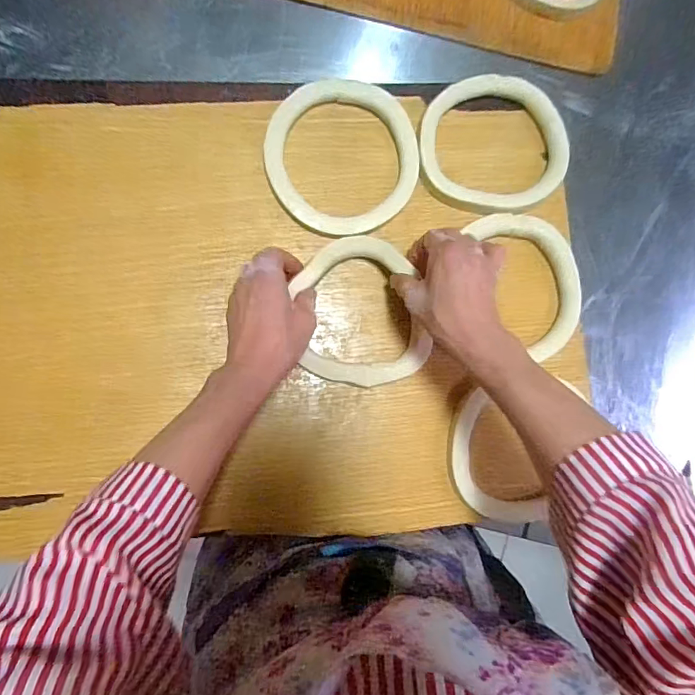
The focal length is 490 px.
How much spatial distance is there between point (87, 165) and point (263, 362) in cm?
28.0

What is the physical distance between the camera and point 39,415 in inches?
17.63

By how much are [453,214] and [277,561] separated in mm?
382

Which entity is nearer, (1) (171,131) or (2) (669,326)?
(1) (171,131)

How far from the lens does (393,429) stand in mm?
493

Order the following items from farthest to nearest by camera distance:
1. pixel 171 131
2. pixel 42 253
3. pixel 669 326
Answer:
pixel 669 326 > pixel 171 131 > pixel 42 253

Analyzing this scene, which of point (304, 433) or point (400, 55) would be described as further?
point (400, 55)

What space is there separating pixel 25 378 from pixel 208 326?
170mm

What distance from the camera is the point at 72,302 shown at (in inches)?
18.07

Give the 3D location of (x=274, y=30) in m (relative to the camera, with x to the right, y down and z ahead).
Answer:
(-0.078, -0.336, 0.519)

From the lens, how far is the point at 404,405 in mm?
496

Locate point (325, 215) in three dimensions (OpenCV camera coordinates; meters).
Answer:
(-0.023, -0.136, 0.503)

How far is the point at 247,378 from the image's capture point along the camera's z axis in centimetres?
37.9

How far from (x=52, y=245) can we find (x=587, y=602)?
0.520 m

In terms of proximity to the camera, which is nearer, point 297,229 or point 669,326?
point 297,229

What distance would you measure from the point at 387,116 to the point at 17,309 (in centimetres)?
40.8

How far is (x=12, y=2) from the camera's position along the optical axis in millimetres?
491

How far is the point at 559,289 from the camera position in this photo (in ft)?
1.718

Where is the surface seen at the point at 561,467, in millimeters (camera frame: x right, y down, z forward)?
(142, 80, 325)

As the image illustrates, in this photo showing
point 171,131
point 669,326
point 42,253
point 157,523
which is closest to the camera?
point 157,523

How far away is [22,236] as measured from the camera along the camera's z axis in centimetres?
45.3

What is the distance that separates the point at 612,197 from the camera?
1.858 feet

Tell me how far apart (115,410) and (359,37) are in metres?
0.463
